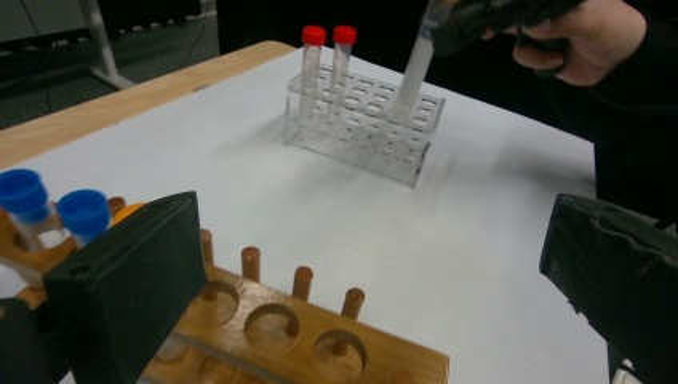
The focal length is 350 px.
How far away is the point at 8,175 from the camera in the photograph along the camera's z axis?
0.457ft

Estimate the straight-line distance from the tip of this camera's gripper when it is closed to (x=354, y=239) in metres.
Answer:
0.19

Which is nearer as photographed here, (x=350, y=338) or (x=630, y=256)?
(x=630, y=256)

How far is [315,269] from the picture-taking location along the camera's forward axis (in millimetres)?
274

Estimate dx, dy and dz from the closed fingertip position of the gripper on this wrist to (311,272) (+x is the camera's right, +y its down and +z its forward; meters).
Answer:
(-0.024, 0.035, 0.071)

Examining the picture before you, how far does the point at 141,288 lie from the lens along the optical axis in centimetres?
6.4

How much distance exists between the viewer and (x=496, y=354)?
0.796 ft

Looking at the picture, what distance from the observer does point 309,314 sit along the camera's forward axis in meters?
0.15

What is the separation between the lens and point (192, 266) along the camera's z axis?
0.08 metres

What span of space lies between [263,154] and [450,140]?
245 mm

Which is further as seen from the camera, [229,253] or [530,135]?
[530,135]

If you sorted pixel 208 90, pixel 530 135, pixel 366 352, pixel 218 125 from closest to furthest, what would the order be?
pixel 366 352
pixel 218 125
pixel 208 90
pixel 530 135

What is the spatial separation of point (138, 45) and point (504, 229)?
227.6cm

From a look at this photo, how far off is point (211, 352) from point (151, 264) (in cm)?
9.1

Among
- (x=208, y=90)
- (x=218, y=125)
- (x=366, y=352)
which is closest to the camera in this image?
(x=366, y=352)

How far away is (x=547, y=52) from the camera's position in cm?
29.9

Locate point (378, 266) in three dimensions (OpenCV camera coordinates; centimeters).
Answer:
(3.2, 6.1, 28.6)

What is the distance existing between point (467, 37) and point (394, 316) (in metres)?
0.21

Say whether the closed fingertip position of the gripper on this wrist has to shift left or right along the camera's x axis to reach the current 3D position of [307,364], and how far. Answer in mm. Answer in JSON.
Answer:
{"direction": "left", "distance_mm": 22}

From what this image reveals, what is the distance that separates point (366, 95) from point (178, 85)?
0.30m

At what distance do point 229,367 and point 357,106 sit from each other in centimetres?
25.0

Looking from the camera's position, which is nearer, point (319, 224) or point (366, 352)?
point (366, 352)

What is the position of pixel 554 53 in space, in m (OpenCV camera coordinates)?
(0.186, -0.120, 0.298)

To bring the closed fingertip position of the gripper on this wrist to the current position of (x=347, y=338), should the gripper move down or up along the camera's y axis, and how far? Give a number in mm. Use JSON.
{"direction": "down", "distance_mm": 57}

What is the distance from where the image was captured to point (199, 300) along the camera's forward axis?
0.508ft

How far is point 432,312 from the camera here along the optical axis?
0.26m

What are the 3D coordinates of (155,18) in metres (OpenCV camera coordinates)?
(-1.151, -1.096, 2.167)
